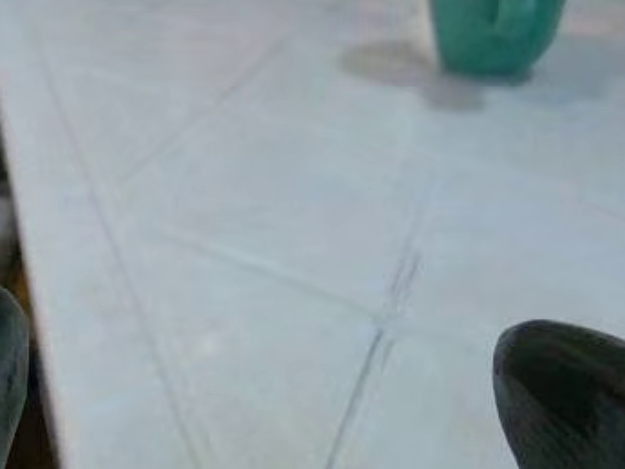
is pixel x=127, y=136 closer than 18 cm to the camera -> no
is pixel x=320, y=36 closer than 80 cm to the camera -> yes
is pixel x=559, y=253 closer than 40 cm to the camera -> yes
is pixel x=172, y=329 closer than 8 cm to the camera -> no
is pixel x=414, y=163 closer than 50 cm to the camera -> yes
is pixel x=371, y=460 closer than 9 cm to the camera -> no
